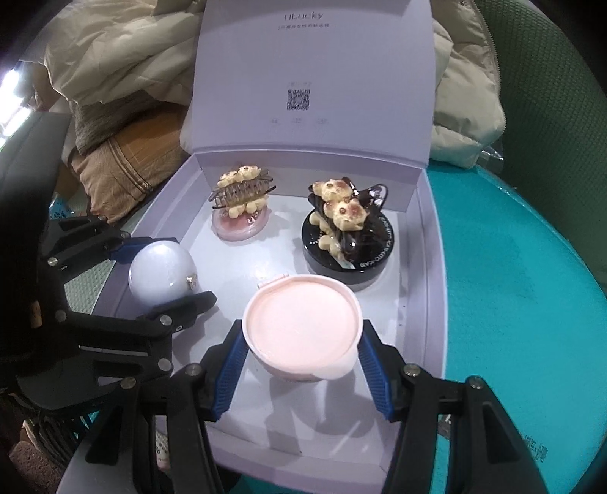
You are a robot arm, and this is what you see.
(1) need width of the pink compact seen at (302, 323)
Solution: 5.7cm
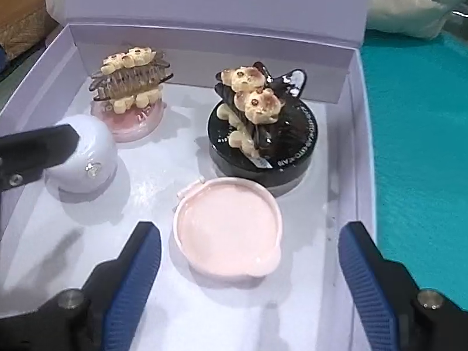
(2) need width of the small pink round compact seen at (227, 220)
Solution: 5.9cm
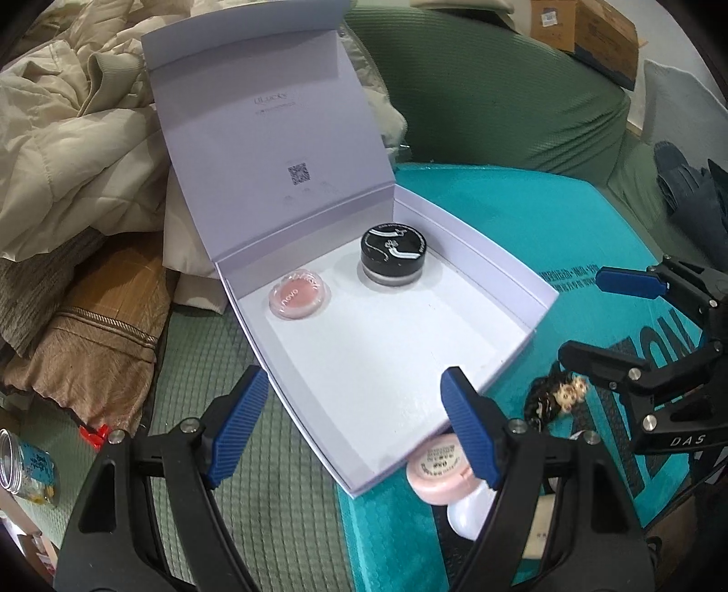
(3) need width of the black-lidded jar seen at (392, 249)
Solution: 6.2cm
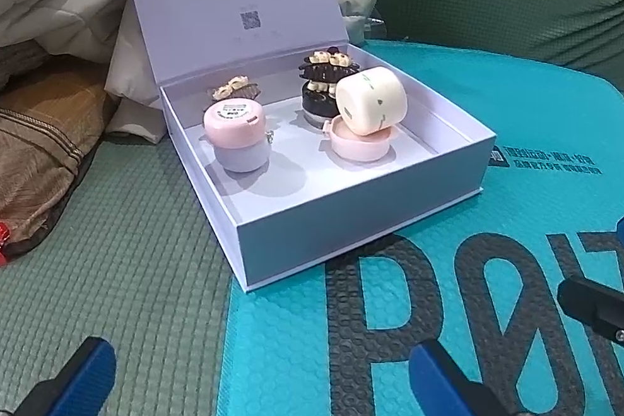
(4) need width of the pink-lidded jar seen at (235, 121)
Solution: 4.7cm
